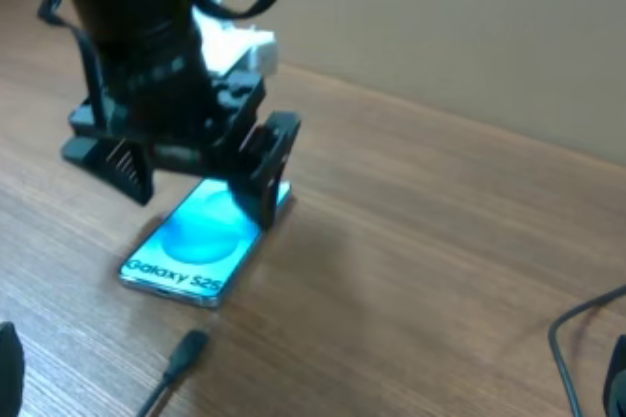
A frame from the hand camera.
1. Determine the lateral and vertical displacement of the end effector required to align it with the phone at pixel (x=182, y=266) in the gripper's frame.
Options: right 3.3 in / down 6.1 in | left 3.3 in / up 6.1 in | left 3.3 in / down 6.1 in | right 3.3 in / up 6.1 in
left 3.3 in / down 6.1 in
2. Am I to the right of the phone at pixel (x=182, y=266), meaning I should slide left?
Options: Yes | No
Yes
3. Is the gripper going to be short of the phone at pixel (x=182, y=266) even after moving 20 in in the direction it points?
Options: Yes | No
No
